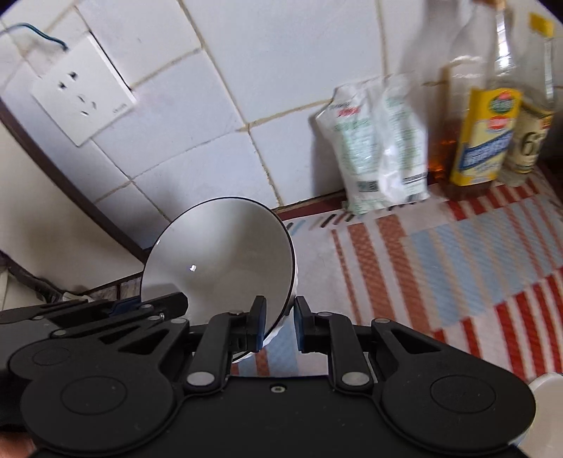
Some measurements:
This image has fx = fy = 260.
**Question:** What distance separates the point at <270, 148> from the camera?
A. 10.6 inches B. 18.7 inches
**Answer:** A

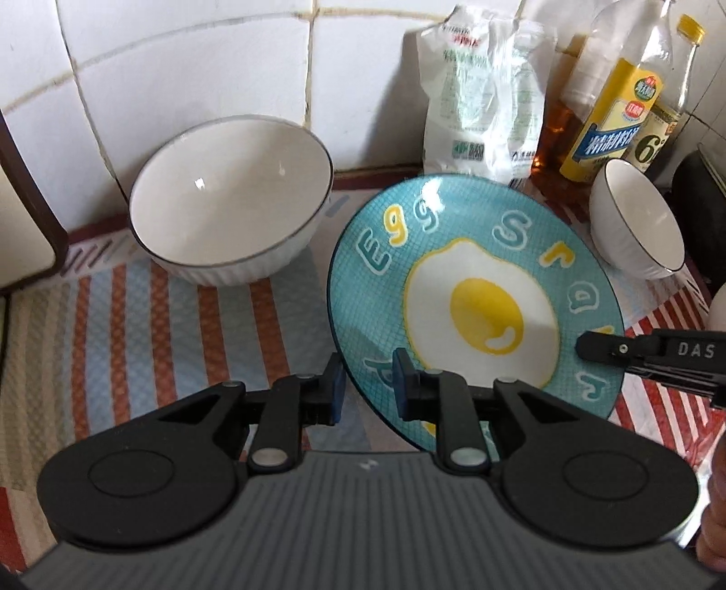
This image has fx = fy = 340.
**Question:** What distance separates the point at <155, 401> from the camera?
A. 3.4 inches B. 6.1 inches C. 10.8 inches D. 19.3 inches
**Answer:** B

